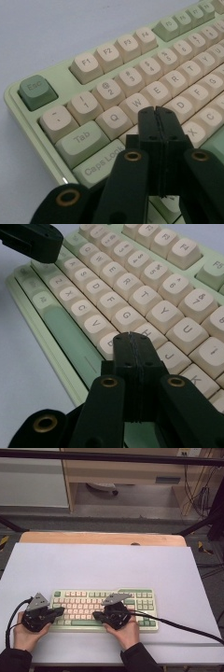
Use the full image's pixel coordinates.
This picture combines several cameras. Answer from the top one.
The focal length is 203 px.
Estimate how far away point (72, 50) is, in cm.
20.4
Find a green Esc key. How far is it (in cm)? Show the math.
Position in the image: (36, 88)
Edges: (21, 99), (49, 84)
Size in the image = √((49 − 21)² + (99 − 84)²) = 32 px
True size ≈ 2.1 cm
Depth = focal length × true size / size in the image = 203 × 2.1 / 32 = 13.3 cm
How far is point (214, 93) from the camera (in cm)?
15.2
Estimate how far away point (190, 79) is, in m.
0.16
